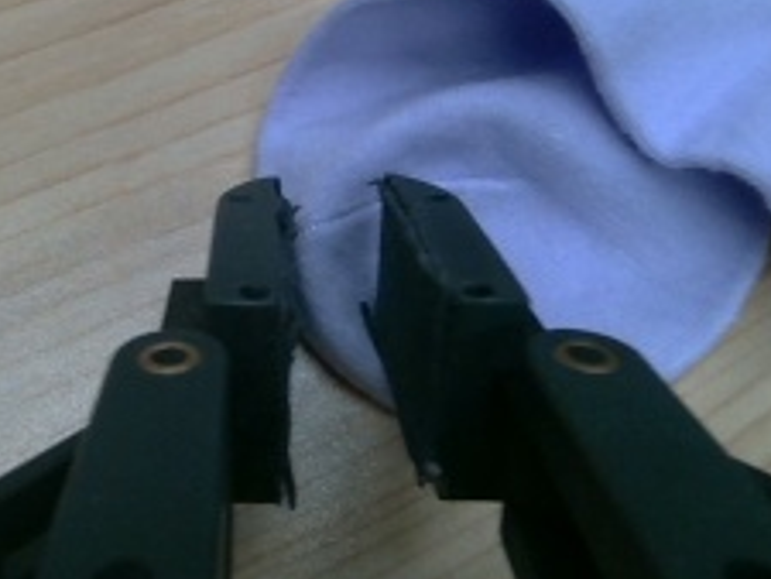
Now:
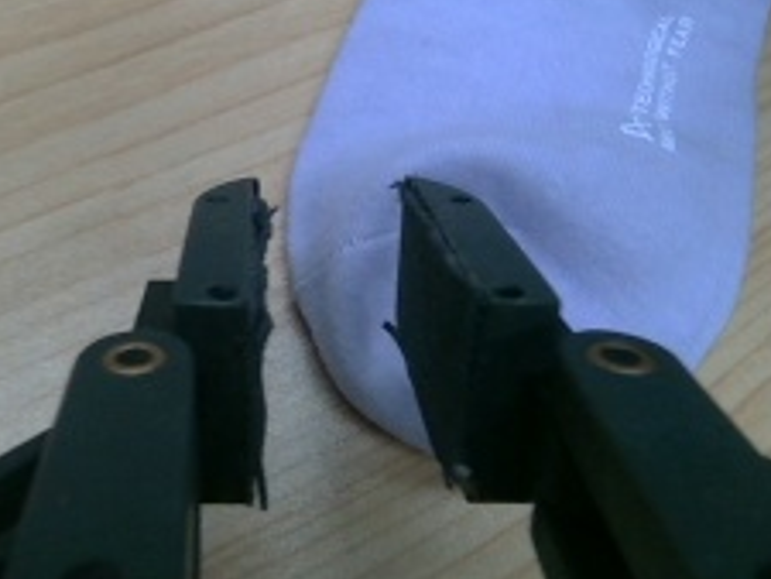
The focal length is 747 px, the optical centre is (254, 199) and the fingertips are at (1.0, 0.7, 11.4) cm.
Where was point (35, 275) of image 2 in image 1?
[30, 258]
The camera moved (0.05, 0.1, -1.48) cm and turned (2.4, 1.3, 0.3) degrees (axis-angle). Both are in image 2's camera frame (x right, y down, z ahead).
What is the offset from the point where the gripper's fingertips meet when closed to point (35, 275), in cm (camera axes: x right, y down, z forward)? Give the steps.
Same point in image 1: (30, 258)
Lens distortion: small
Without the rotation = (30, 258) rotated by (-2.4, -1.3, -0.3) degrees = (11, 291)
Parallax in x = 11 - 35 = -24 px
Pixels from centre = 11 - 254 = -243 px
Depth = (focal length × move right - pixels from centre × move ahead) / parallax = (747 × 0.05 - (-243) × (-1.48)) / (-24) = (37.35 - 359.64) / (-24) = -322.29 / (-24) = 13.4 cm
Right of the camera = (x - centre x) × depth / focal length = (35 - 254) × 13.4 / 747 = -3.9 cm
Down from the camera = (y - centre y) × depth / focal length = (275 - 199) × 13.4 / 747 = 1.4 cm
From the fingertips = (right, down, depth) - fingertips = (-3.9, 1.4, 13.4) - (1.0, 0.7, 11.4) = (-4.9, 0.7, 2.0) cm
Between the fingers? no
